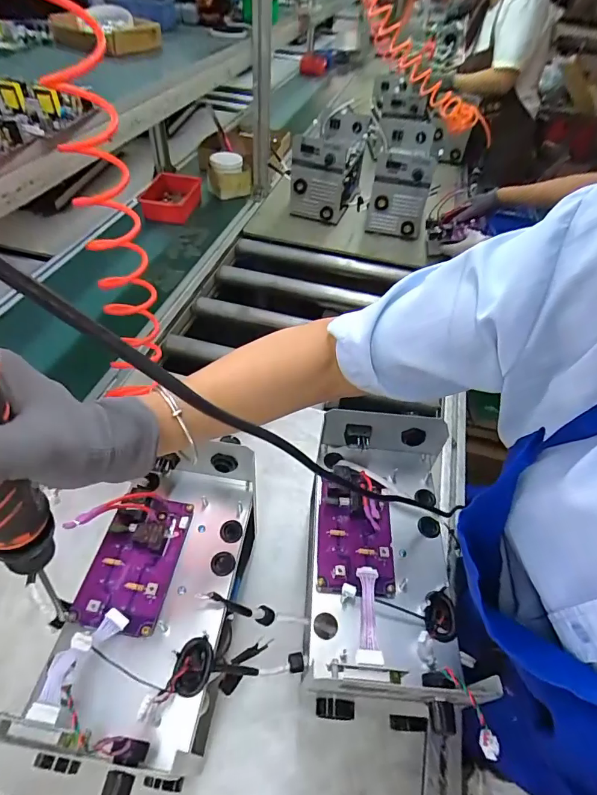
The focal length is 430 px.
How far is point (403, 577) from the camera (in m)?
0.423
